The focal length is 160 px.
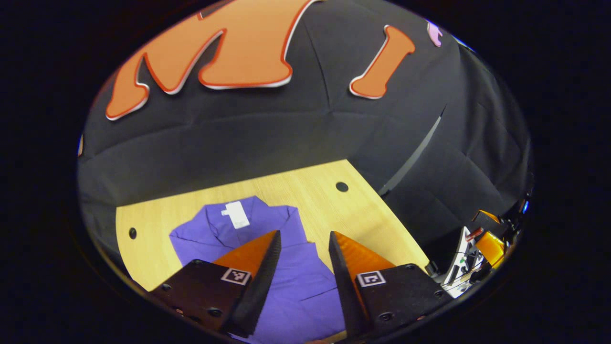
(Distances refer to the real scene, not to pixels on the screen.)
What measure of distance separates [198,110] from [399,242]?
78.1cm

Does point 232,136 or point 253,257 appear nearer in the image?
point 253,257

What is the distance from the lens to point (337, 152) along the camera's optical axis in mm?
581

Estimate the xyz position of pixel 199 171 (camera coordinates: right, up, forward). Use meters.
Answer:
(-0.333, 0.012, 0.396)

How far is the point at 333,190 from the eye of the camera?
0.580 m

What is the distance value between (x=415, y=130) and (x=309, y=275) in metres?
0.832

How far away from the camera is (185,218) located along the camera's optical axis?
15.44 inches

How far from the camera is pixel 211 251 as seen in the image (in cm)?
32.4

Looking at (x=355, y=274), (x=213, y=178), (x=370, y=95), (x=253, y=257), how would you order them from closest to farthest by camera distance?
1. (x=355, y=274)
2. (x=253, y=257)
3. (x=370, y=95)
4. (x=213, y=178)

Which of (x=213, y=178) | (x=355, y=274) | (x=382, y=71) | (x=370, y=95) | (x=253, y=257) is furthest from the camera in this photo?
(x=213, y=178)

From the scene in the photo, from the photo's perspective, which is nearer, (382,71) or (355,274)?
(355,274)

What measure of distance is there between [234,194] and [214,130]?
279 millimetres

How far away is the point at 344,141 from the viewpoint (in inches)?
20.68

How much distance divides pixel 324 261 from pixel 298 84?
52.9 centimetres

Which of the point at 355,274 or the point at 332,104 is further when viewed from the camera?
the point at 332,104

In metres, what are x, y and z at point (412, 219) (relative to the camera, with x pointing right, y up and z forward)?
(0.710, -0.330, 0.794)

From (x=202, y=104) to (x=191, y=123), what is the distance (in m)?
0.059

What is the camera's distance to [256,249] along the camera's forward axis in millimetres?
107

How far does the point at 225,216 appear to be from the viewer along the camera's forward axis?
415 mm

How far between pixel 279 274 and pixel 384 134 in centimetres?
66.2

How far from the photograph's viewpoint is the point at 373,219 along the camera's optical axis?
529mm

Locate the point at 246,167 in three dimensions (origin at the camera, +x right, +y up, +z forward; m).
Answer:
(-0.192, 0.027, 0.466)

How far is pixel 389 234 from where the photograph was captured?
49.2 cm
